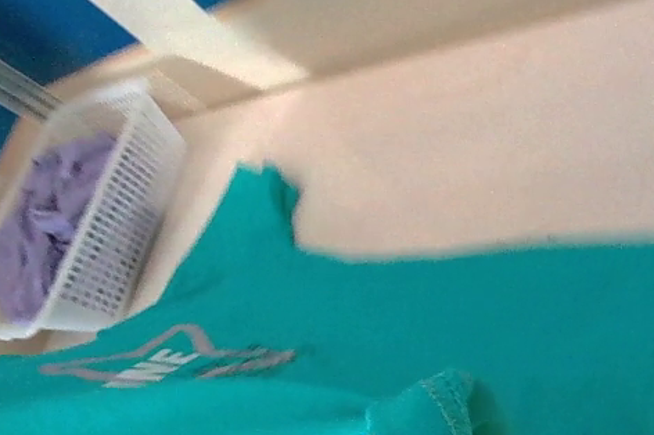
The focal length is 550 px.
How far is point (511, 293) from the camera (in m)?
0.410
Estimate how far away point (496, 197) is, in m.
0.455
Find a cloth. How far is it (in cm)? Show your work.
Position in the image: (32, 241)
Edge pixels: (1, 308), (77, 141)
Apparent span = √((77 - 1)² + (308 - 141)²) = 183 px
Actual span ≈ 23.7 cm
Depth = focal length · actual span / apparent span = 550 · 23.7 / 183 = 71.2 cm
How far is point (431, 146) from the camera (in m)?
0.519
